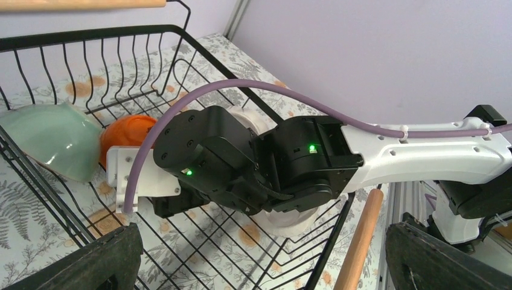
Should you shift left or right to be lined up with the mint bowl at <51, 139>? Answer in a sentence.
To grasp the mint bowl at <51, 139>, the jaws have to slide left.
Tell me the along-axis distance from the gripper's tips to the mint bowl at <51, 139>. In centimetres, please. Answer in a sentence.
Along where the gripper points, the separation between its tips and the mint bowl at <51, 139> is 19.0 cm.
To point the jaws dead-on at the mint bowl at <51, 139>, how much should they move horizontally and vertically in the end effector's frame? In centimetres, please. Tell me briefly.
It's 23.4 cm left and 4.6 cm down.
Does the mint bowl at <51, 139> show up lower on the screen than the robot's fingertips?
No.
